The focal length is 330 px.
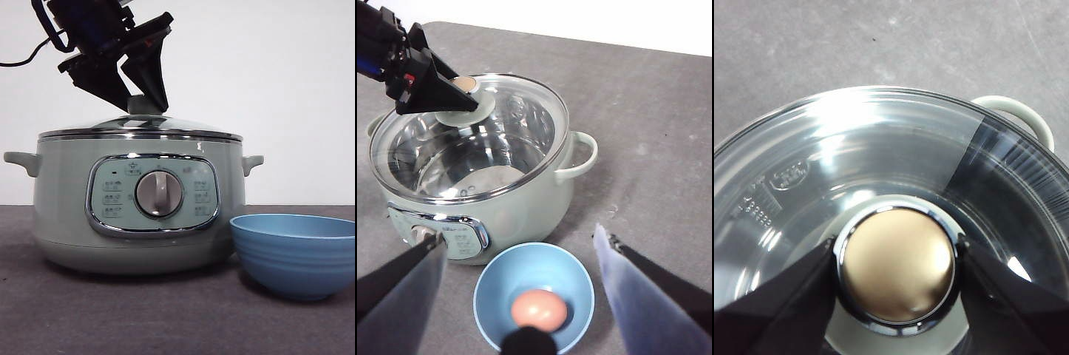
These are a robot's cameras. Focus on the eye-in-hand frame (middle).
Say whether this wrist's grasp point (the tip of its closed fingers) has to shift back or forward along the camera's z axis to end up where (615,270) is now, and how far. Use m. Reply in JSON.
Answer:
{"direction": "back", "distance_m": 0.019}

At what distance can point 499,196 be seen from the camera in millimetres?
329

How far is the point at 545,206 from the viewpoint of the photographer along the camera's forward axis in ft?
1.223

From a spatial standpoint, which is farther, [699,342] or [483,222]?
[483,222]

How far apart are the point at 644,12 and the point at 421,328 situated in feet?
2.543

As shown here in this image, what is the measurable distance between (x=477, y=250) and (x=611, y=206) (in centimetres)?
20.6

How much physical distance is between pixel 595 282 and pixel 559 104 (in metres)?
0.219

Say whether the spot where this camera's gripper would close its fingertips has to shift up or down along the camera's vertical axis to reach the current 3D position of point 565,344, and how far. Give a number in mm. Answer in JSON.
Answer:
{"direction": "down", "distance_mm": 127}

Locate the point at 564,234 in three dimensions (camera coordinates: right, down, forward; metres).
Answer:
(0.040, 0.076, 0.444)

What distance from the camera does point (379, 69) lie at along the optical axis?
30.7cm

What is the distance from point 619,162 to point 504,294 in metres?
0.273

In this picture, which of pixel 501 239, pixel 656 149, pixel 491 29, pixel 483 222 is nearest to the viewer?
pixel 483 222

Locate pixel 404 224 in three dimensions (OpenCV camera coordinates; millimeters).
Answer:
(-140, 51, 356)

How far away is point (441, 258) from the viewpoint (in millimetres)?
121

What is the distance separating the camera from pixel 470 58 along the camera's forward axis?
822 millimetres

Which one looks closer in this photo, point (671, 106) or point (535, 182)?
point (535, 182)

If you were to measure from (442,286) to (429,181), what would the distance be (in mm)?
146

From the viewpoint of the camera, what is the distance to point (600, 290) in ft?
1.276

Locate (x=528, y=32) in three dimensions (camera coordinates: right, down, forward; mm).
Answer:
(-17, -390, 895)

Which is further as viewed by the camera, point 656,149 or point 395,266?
point 656,149

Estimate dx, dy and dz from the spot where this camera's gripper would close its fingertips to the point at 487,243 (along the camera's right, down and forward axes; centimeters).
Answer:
(-4.6, 4.6, 22.3)

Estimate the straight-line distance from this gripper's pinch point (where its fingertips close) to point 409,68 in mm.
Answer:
243

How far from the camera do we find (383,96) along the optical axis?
729mm

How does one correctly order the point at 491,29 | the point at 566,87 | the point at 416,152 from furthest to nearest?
the point at 491,29 > the point at 566,87 > the point at 416,152

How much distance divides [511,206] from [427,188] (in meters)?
0.171

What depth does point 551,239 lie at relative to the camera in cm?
44.1

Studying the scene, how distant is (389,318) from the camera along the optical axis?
3.32 inches
